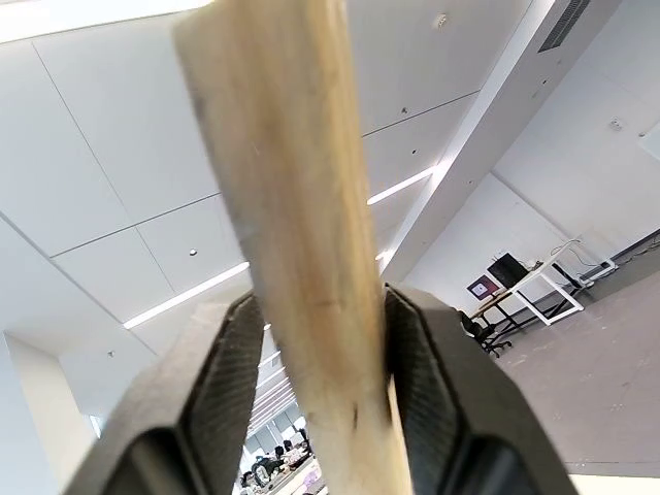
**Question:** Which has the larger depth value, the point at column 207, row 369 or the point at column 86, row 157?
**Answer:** the point at column 86, row 157

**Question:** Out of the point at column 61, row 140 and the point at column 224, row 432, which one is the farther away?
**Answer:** the point at column 61, row 140

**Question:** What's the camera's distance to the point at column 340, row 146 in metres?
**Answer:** roughly 0.061 meters

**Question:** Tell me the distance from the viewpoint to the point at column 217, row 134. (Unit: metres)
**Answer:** roughly 0.060 meters

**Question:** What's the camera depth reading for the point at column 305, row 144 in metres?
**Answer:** roughly 0.058 meters

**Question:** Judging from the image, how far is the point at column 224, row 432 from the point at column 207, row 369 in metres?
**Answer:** roughly 0.016 meters

